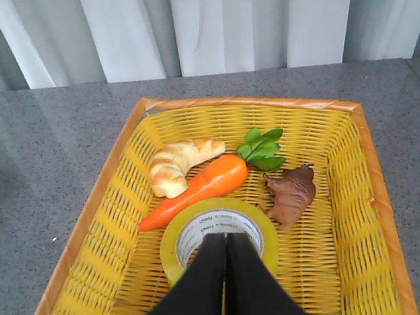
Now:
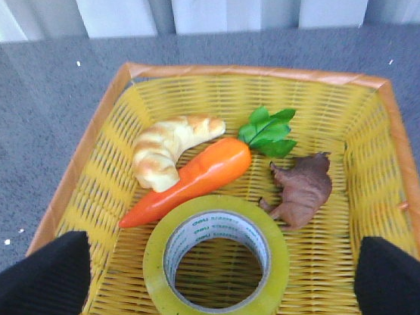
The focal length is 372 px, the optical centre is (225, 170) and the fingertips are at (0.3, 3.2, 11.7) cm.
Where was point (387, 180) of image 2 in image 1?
[360, 181]
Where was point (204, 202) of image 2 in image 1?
[209, 203]
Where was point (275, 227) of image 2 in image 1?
[267, 220]
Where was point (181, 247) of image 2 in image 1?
[190, 242]
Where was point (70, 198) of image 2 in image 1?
[99, 202]
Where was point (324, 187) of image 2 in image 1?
[309, 191]
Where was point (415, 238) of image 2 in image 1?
[381, 222]
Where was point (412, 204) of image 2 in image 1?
[379, 197]
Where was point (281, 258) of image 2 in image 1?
[272, 242]
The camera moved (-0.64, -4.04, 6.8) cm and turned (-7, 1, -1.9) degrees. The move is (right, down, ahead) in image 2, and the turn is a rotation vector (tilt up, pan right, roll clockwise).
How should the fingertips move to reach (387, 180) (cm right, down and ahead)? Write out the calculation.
Same point in image 1: (360, 181)
Lens distortion: small
Corrected for the turn = (360, 181) rotated by (7, -1, 1.9) degrees = (353, 140)
Disparity in y = 140 - 180 = -40 px
Pixels from centre = 140 - 170 = -30 px
Depth = (focal length * move down - pixels from centre * move ahead) / disparity = (372 * (-4.04) - (-30) * 6.8) / (-40) = (-1502.88 - (-204)) / (-40) = -1298.88 / (-40) = 32.5 cm
Right of the camera = (x - centre x) * depth / focal length = (387 - 225) * 32.5 / 372 = 14.2 cm
Down from the camera = (y - centre y) * depth / focal length = (180 - 170) * 32.5 / 372 = 0.9 cm
From the fingertips = (right, down, depth) - fingertips = (14.2, 0.9, 32.5) - (0.3, 3.2, 11.7) = (13.9, -2.3, 20.8) cm
Would the fingertips close on that exact spot? no
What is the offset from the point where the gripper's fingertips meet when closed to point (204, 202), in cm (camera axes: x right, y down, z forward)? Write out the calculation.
Same point in image 1: (209, 203)
Lens distortion: small
Corrected for the turn = (209, 203) rotated by (7, -1, 1.9) degrees = (202, 157)
Disparity in y = 157 - 202 = -45 px
Pixels from centre = 157 - 170 = -13 px
Depth = (focal length * move down - pixels from centre * move ahead) / disparity = (372 * (-4.04) - (-13) * 6.8) / (-45) = (-1502.88 - (-88.4)) / (-45) = -1414.48 / (-45) = 31.4 cm
Right of the camera = (x - centre x) * depth / focal length = (204 - 225) * 31.4 / 372 = -1.8 cm
Down from the camera = (y - centre y) * depth / focal length = (202 - 170) * 31.4 / 372 = 2.7 cm
From the fingertips = (right, down, depth) - fingertips = (-1.8, 2.7, 31.4) - (0.3, 3.2, 11.7) = (-2.1, -0.5, 19.7) cm
Would the fingertips close on that exact spot? no
